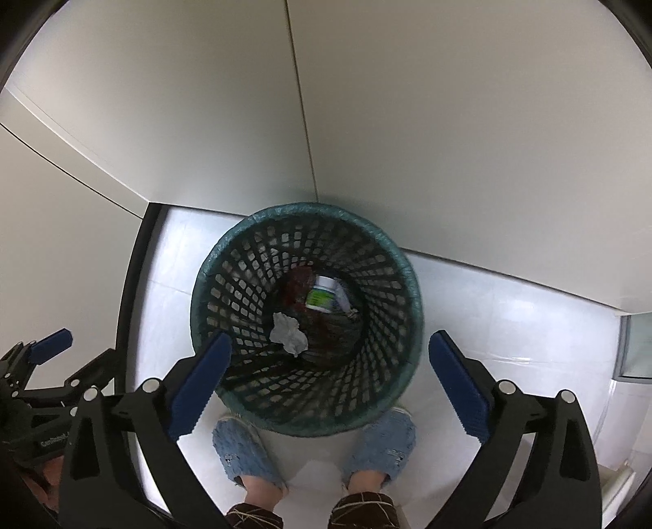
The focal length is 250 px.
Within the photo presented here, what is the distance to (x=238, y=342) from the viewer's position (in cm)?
35.4

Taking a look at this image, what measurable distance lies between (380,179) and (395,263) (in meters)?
0.097

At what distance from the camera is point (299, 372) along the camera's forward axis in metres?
0.425

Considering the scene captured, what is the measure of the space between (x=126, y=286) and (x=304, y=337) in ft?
1.514

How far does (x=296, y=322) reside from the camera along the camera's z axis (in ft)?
1.605

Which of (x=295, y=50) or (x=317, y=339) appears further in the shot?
(x=317, y=339)

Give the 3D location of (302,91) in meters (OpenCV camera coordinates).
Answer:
(-0.021, -0.120, 0.142)

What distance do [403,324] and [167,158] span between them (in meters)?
0.375

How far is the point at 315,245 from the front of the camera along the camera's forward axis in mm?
382

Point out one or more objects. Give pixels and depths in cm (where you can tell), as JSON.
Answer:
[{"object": "cream panelled wall", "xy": [367, 122], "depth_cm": 16.2}, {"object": "round teal plastic lattice wastebasket", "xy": [308, 322], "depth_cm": 49.4}, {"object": "green label", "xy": [322, 297]}, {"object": "crumpled white tissue", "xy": [288, 334], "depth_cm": 47.6}]

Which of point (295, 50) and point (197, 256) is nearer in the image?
point (295, 50)

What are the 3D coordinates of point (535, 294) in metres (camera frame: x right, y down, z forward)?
(0.538, 0.078, 0.500)

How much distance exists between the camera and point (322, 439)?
18.32 inches

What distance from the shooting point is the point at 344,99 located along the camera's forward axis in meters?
0.143

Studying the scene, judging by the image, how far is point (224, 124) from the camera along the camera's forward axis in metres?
0.188

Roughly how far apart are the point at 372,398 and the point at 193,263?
1.642ft

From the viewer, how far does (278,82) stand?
0.135 m

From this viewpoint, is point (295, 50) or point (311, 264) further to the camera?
point (311, 264)
